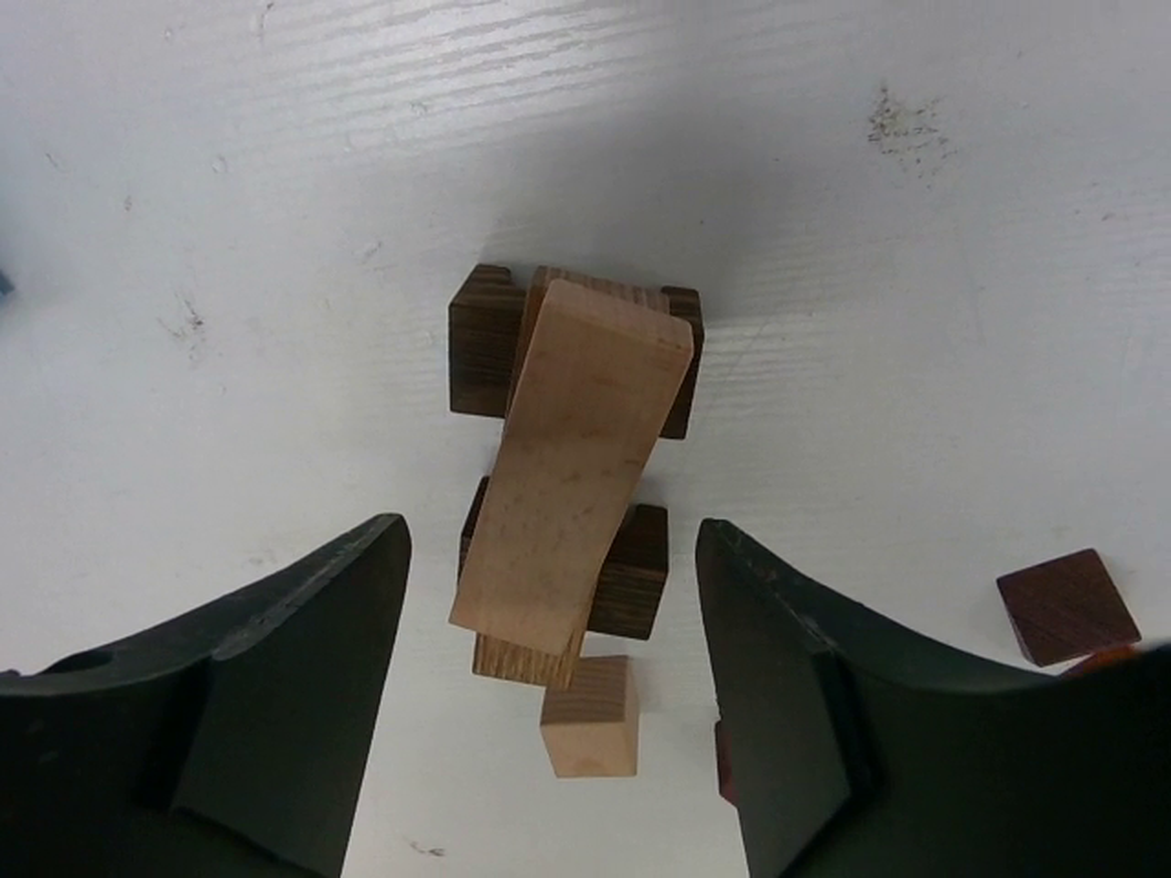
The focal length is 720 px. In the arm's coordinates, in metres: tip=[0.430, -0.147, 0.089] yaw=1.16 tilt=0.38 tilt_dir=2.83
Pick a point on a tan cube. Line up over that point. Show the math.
Tan cube: at (588, 717)
Going straight down, the gripper lands at: (554, 510)
Offset right in the image ≈ 0.008 m
Offset up in the image ≈ -0.110 m
Image right, in the arm's axes = (cos(yaw), sin(yaw)) = (cos(1.16), sin(1.16)) = (0.399, 0.917)
Image up, in the arm's axes = (-sin(yaw), cos(yaw)) = (-0.917, 0.399)
Move = offset right × image right + offset up × image up = 0.008 × (0.399, 0.917) + (-0.110) × (-0.917, 0.399) = (0.104, -0.037) m
Target = tip + move = (0.430, -0.147) + (0.104, -0.037) = (0.534, -0.184) m
Distance to move = √(0.104² + (-0.037)²) = 0.110 m
Lined up before moving (within 0.02 m)? 0.110 ≥ 0.02, so no
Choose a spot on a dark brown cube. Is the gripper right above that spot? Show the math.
Dark brown cube: at (1067, 611)
Going straight down, the gripper lands at: (554, 510)
Offset right in the image ≈ 0.155 m
Offset up in the image ≈ -0.063 m
Image right, in the arm's axes = (cos(yaw), sin(yaw)) = (cos(1.16), sin(1.16)) = (0.399, 0.917)
Image up, in the arm's axes = (-sin(yaw), cos(yaw)) = (-0.917, 0.399)
Move = offset right × image right + offset up × image up = 0.155 × (0.399, 0.917) + (-0.063) × (-0.917, 0.399) = (0.120, 0.117) m
Target = tip + move = (0.430, -0.147) + (0.120, 0.117) = (0.550, -0.030) m
Distance to move = √(0.120² + 0.117²) = 0.168 m
Lined up (within 0.02 m)? 0.168 ≥ 0.02, so no
